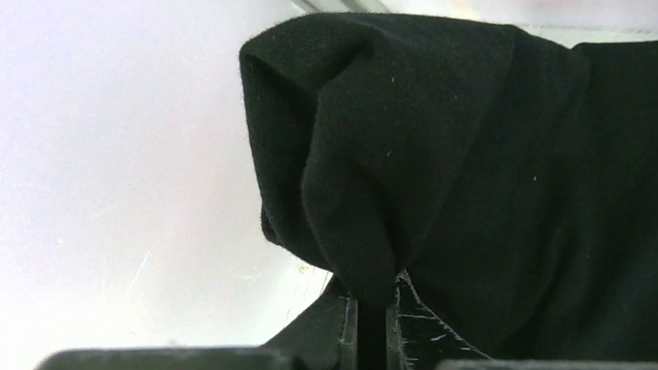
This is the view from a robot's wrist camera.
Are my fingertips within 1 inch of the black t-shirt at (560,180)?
No
